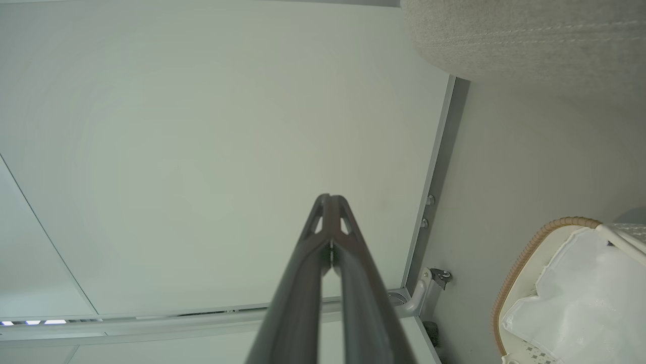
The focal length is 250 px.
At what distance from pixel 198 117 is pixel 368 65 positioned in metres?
0.453

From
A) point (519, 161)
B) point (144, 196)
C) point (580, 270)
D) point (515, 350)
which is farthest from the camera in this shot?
point (144, 196)

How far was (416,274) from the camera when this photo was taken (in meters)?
1.007

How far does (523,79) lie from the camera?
0.215 m

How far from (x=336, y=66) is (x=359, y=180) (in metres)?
0.317

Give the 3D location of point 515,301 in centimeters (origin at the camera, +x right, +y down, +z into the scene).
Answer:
(32.4, 17.0, 40.2)

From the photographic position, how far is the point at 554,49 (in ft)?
0.518

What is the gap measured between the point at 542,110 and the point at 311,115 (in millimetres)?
522

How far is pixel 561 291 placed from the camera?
370 mm

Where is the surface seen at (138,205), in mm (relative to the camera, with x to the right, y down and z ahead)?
(-553, 13, 715)

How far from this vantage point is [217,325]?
877mm

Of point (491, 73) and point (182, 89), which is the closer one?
point (491, 73)

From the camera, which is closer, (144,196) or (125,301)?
(144,196)

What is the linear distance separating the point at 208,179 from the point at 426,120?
0.640 metres

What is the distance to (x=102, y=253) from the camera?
78.7cm

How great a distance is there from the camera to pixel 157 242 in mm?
791

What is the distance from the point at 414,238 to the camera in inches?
34.66

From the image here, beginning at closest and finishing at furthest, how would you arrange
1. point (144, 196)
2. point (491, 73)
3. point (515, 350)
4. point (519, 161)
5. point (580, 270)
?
point (491, 73) < point (580, 270) < point (515, 350) < point (519, 161) < point (144, 196)

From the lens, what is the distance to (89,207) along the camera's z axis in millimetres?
696

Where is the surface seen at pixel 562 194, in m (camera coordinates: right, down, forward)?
(0.468, -0.013, 0.461)

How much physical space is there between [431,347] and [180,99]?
1.096 metres

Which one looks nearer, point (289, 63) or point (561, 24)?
point (561, 24)

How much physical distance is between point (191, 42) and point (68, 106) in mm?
344
